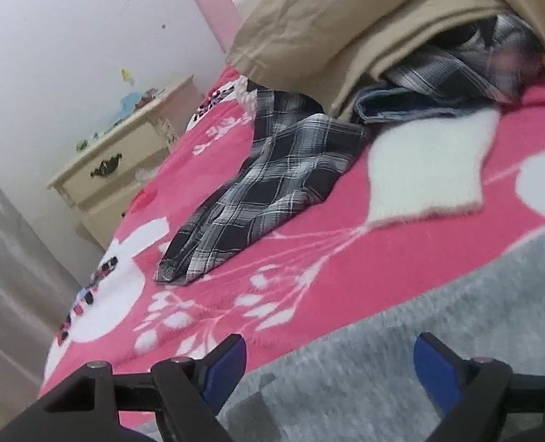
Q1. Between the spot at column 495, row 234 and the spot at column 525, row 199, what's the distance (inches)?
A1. 1.4 inches.

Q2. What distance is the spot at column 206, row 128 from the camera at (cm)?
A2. 64.6 centimetres.

